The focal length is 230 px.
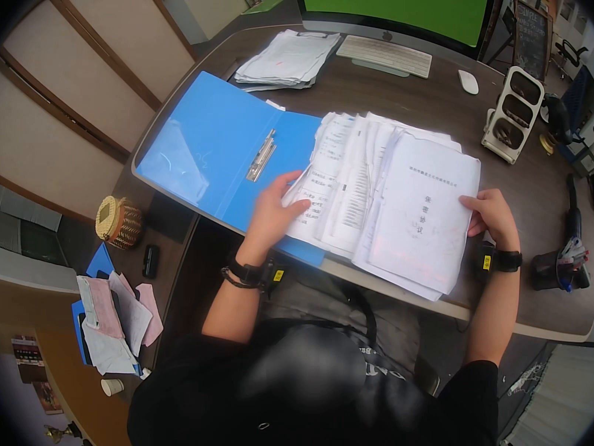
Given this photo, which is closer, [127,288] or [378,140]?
[378,140]

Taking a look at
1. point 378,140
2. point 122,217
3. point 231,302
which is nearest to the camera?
point 231,302

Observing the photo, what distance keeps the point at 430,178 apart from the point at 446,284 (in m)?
0.212

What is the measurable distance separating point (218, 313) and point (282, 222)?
193 mm

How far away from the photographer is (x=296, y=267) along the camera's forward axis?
57.9 cm

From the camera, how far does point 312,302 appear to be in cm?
51.8

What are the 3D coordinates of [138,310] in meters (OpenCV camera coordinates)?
(-0.560, 0.304, 0.618)

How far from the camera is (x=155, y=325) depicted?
60.0cm

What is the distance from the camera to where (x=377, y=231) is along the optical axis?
0.391 m

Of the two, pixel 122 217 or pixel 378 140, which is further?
pixel 122 217

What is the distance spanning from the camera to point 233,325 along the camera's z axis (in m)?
0.360

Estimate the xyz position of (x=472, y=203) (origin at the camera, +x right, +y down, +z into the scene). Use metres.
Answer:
(0.325, -0.037, 0.334)

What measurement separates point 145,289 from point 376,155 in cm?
80.3

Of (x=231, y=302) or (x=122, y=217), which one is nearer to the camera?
(x=231, y=302)

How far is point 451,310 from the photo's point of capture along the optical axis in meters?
0.343

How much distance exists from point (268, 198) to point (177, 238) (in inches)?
17.37

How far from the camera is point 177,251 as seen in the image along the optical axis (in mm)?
636

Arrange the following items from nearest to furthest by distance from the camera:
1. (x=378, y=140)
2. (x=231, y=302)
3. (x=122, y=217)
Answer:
(x=231, y=302), (x=378, y=140), (x=122, y=217)

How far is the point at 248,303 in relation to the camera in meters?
0.376

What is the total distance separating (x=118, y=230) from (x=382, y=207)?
783mm

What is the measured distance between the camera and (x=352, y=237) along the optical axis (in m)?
0.402

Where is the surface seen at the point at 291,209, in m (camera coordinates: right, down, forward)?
(-0.010, -0.023, 0.388)

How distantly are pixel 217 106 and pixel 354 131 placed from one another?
1.140 ft
